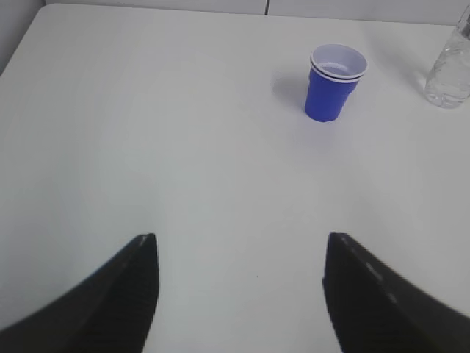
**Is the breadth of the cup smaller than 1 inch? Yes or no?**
no

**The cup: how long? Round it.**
4 inches

